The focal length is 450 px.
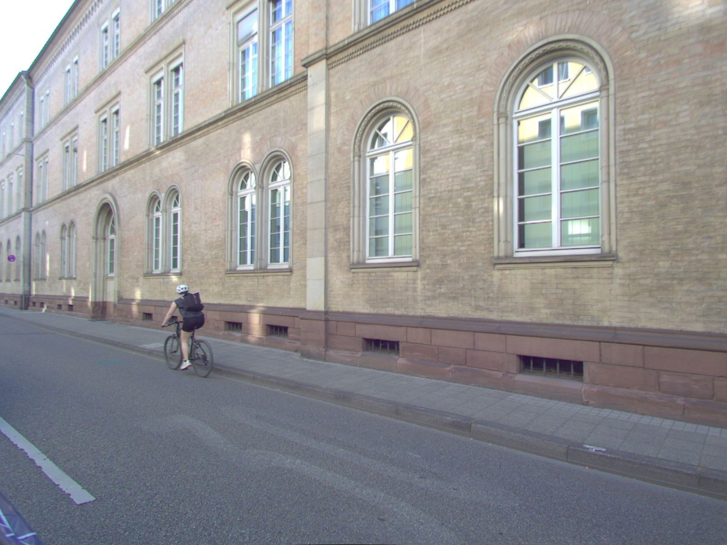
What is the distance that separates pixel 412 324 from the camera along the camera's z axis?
7.35 metres

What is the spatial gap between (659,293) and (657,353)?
646 mm

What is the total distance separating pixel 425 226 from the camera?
24.1 ft

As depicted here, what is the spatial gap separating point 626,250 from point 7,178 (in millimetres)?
37894

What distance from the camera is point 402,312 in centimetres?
762

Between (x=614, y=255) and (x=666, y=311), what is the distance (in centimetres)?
80

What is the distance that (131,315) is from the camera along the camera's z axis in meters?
15.9

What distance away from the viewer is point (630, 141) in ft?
17.9

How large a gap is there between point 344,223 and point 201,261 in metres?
6.04

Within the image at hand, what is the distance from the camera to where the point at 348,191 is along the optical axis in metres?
8.48

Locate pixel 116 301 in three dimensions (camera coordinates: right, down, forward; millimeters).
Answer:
(-9421, 1082, 16961)

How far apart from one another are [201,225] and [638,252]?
1090 cm

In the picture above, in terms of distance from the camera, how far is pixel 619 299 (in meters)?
5.47

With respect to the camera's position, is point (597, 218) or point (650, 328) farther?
point (597, 218)

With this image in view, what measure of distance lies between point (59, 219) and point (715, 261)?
2651 cm

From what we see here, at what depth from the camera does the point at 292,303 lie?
999 centimetres

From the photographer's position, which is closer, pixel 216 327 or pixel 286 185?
pixel 216 327

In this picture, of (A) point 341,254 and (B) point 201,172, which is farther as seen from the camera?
(B) point 201,172

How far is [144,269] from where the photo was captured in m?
15.5

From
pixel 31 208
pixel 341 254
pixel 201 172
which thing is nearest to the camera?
pixel 341 254

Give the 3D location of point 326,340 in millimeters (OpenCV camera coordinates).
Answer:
(-716, 1265, 8622)

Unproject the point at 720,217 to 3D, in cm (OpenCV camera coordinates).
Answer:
(373, -56, 486)

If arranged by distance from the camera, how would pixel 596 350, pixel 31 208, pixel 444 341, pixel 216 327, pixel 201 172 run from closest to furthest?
pixel 596 350 < pixel 444 341 < pixel 216 327 < pixel 201 172 < pixel 31 208
